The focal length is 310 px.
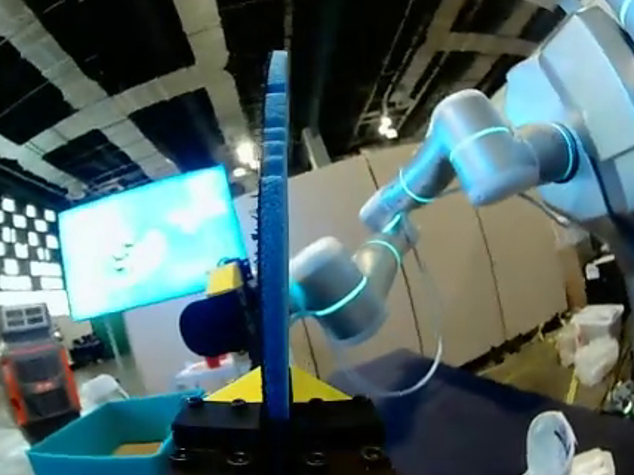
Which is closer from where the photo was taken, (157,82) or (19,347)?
(19,347)

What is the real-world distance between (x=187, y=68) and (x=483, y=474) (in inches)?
225.24

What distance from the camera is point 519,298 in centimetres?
229.5

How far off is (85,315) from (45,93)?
484.0 cm

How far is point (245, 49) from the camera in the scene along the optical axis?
176.91 inches

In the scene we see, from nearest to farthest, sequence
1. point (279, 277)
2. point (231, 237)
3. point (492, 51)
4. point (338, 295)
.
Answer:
1. point (279, 277)
2. point (338, 295)
3. point (231, 237)
4. point (492, 51)

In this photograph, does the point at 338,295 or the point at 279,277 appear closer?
the point at 279,277

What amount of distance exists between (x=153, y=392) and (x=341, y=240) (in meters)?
2.108

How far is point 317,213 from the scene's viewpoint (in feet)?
7.655

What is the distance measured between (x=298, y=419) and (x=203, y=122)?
6.701 metres

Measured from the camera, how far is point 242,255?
1.564m

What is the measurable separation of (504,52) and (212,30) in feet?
19.547

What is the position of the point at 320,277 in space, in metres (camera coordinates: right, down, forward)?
(0.006, 0.061, 0.477)

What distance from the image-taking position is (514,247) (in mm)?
2335

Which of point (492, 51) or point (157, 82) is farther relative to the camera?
point (492, 51)

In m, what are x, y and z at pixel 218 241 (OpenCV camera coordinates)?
(-0.501, 0.021, 1.545)

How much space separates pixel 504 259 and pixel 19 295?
7970 millimetres

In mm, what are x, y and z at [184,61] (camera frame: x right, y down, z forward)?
(-2088, -2954, 4247)

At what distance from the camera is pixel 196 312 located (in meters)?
0.320

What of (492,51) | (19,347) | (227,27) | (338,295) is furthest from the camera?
(492,51)

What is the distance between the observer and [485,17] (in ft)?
13.891

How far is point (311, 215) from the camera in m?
2.337

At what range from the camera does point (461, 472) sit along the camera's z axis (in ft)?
1.068
